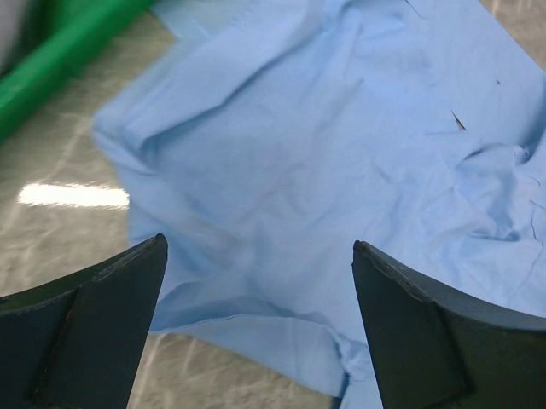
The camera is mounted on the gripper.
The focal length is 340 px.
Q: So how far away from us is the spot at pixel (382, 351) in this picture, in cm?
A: The depth is 10.9 centimeters.
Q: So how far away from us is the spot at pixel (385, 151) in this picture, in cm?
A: It's roughly 36.7 centimeters from the lens.
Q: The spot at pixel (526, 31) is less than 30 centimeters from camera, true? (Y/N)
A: N.
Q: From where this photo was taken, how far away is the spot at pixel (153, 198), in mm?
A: It's 286 millimeters away.
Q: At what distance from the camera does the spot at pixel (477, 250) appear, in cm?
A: 40.3 centimeters.
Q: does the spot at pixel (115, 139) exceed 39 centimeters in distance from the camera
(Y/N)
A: N.
